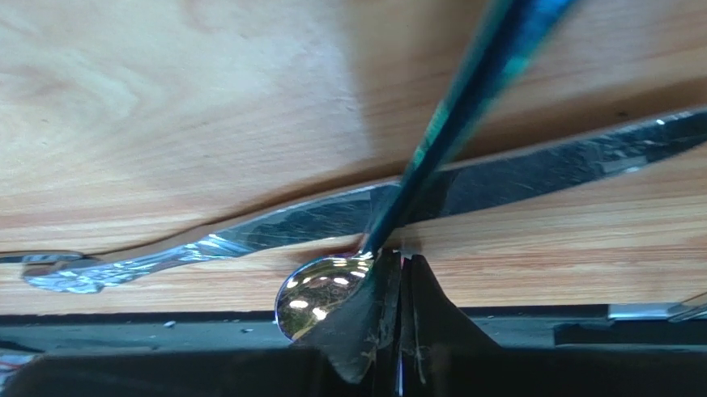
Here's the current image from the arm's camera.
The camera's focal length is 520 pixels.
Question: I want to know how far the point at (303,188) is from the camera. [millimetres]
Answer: 110 millimetres.

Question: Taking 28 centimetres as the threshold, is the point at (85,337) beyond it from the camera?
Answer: Yes.

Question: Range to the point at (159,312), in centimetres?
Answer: 29.0 centimetres.

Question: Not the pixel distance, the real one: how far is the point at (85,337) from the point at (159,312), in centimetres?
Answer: 10.4 centimetres.

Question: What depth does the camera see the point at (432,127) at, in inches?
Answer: 3.2 inches.

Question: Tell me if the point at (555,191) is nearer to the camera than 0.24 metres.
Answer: Yes.

